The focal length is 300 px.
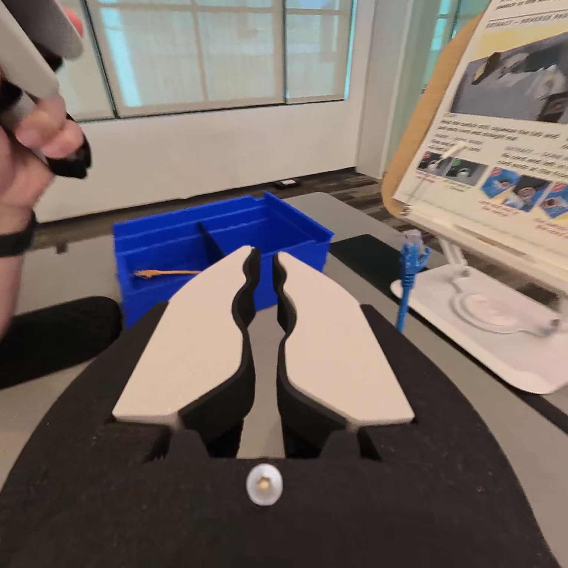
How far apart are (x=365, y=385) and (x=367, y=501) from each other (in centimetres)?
2.6

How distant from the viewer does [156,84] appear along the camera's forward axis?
2332 millimetres

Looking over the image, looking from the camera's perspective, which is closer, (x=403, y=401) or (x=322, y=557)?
(x=322, y=557)

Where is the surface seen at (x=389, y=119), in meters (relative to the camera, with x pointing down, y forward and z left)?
(-1.667, 3.040, -1.057)

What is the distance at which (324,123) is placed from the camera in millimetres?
3168

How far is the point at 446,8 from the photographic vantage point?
3.242 m

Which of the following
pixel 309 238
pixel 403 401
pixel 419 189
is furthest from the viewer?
pixel 309 238

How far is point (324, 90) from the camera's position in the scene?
9.974 ft

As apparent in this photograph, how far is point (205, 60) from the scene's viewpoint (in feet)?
7.934

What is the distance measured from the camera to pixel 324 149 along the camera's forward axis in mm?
3323

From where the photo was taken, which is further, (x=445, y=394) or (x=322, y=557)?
(x=445, y=394)

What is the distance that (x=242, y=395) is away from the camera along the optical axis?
7.0 cm

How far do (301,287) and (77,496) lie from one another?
0.246ft

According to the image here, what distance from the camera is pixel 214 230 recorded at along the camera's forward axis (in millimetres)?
548

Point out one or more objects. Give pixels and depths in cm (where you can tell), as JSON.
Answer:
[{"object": "worktop", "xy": [65, 268], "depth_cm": 54.5}, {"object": "orange cord", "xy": [165, 273]}, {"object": "blue bin", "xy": [157, 241], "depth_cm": 50.5}, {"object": "stand", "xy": [512, 337], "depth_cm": 40.2}, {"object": "blue ethernet cord", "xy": [409, 268]}, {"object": "instruction sheet", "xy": [546, 95], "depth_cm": 29.1}]

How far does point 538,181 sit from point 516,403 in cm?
22.5

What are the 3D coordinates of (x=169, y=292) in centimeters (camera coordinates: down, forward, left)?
(0.9, 33.7, 13.3)

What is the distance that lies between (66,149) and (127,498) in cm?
24.6
